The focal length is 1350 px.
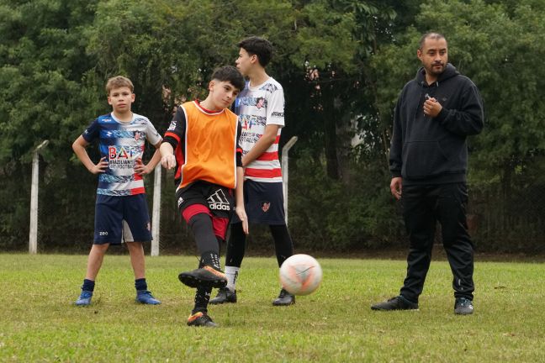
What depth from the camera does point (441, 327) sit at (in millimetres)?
9278

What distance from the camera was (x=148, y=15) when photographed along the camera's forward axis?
112 ft

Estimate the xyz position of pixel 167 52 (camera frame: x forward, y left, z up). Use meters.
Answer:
(33.71, 2.62, 3.23)

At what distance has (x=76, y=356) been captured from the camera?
7189mm

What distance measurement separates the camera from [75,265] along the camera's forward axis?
21.0 m

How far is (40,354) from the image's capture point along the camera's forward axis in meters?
7.31

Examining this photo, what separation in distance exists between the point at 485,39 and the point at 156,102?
949 cm

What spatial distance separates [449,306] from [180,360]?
489cm

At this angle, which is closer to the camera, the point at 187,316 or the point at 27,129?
the point at 187,316

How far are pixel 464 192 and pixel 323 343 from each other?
3.54m

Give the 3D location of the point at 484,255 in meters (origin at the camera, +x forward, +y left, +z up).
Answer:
(33.21, -5.23, -1.81)

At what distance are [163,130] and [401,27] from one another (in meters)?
7.04

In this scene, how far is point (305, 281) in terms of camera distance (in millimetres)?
9765

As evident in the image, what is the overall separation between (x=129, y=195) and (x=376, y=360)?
527cm

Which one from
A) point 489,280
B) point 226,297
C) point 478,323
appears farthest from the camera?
point 489,280

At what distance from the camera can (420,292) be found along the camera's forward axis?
11.3m

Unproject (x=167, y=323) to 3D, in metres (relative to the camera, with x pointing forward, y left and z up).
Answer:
(9.46, 0.73, -1.00)

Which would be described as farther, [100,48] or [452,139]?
[100,48]

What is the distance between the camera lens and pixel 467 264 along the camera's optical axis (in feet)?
36.1

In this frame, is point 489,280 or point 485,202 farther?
point 485,202

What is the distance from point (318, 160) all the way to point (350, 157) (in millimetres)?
1026

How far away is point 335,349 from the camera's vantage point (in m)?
7.56

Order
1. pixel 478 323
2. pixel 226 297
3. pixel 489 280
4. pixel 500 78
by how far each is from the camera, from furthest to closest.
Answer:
pixel 500 78 > pixel 489 280 > pixel 226 297 > pixel 478 323
